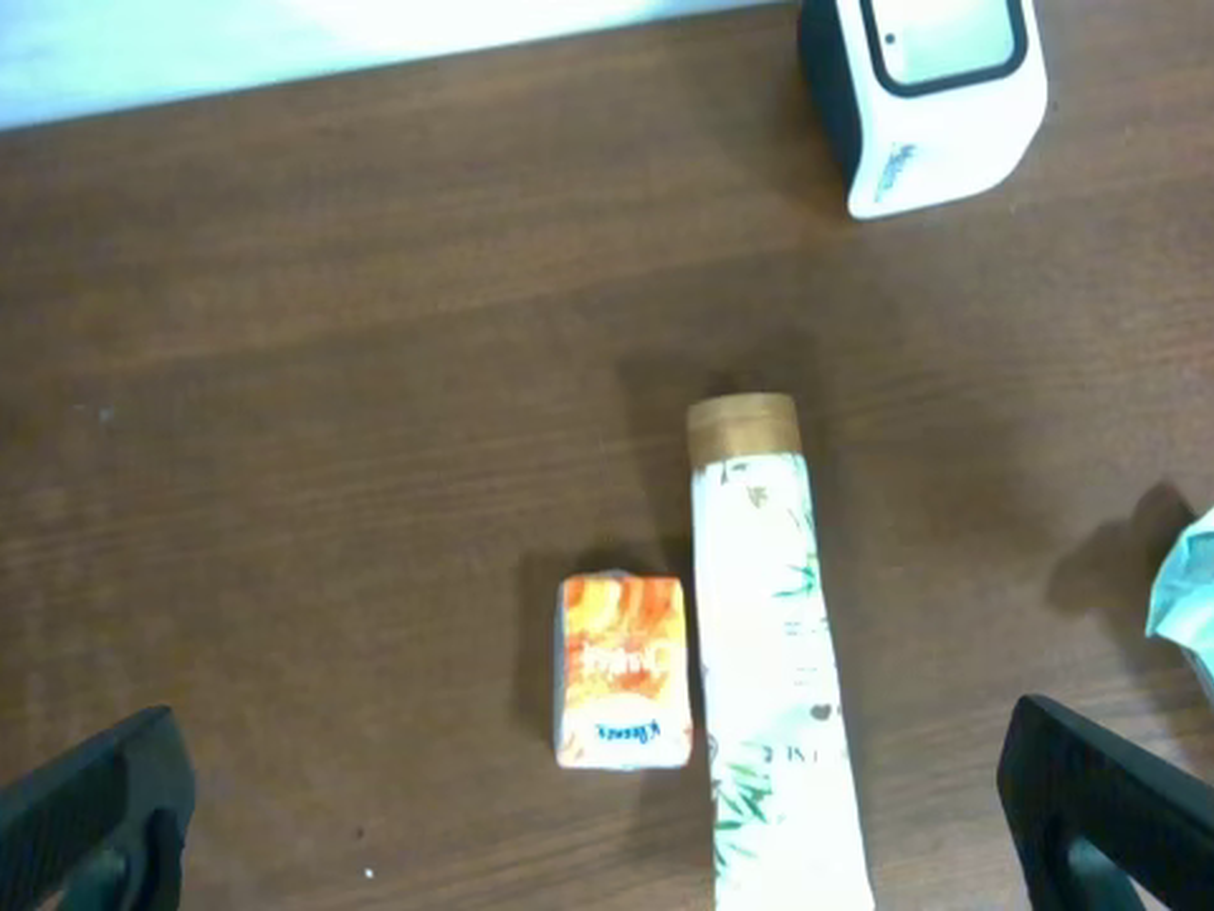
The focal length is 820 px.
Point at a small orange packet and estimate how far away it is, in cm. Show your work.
Position in the image: (625, 725)
Edge pixels: (623, 575), (623, 768)
Apparent size = 768 - 575 = 193 px
True size ≈ 7.7 cm
Distance = focal length · true size / apparent size = 820 · 7.7 / 193 = 32.7 cm
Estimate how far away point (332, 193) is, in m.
0.421
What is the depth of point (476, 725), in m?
0.355
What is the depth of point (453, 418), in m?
0.391
